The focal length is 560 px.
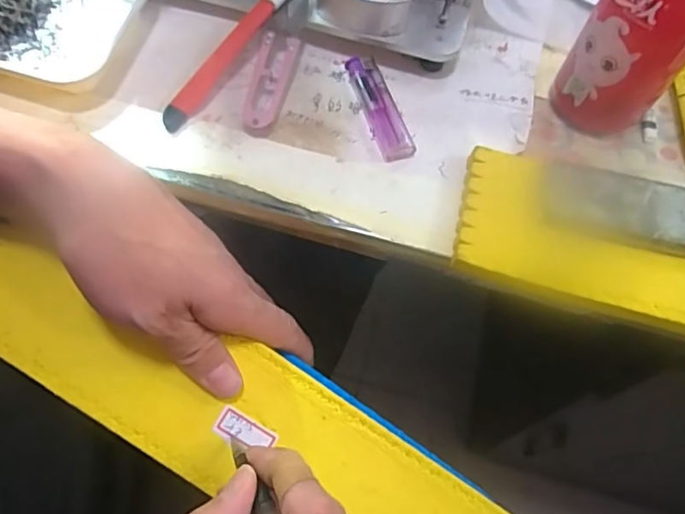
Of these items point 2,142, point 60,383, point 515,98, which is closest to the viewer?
point 2,142

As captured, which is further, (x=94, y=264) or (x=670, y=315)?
(x=670, y=315)

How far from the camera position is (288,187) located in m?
0.312

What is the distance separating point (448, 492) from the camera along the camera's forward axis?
1.031 feet

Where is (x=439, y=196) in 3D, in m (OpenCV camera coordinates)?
(0.055, -0.034, 0.319)

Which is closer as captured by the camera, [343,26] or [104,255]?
[104,255]

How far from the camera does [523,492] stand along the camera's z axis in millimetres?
967

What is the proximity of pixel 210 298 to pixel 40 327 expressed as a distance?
3.78 inches

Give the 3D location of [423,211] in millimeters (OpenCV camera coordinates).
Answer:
(45, -26, 314)

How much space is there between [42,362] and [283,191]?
0.153 metres

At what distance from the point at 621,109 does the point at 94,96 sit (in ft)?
1.032

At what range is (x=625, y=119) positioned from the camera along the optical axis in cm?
33.8

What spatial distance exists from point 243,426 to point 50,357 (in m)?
0.106

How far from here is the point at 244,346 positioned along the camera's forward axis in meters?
0.304

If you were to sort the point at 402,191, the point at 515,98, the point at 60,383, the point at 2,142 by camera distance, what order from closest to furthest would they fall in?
the point at 2,142 < the point at 60,383 < the point at 402,191 < the point at 515,98

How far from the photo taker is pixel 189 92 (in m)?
0.333

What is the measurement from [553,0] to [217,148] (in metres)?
0.255

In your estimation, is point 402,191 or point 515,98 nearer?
point 402,191

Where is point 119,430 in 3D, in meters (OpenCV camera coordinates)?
(-0.115, 0.089, 0.284)

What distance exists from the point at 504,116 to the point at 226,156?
0.562 ft

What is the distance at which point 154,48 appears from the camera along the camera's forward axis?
13.97 inches

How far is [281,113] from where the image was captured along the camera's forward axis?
0.337 m

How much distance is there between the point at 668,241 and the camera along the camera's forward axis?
0.294 m
